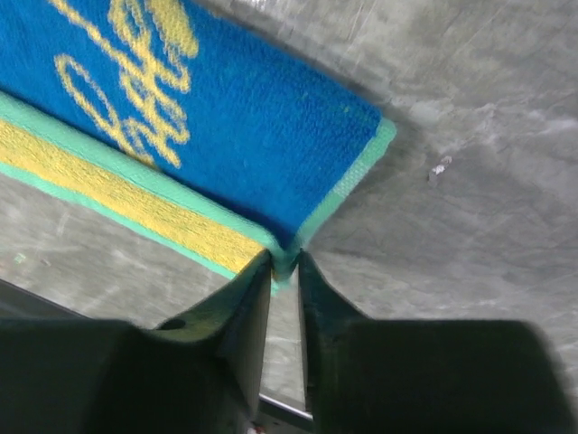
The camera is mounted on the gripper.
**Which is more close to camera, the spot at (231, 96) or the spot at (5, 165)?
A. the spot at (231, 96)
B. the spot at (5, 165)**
A.

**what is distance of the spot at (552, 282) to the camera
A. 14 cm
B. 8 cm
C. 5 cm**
A.

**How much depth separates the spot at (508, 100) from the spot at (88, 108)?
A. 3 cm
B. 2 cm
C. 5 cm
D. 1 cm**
A.

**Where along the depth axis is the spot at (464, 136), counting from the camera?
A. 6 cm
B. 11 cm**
B.

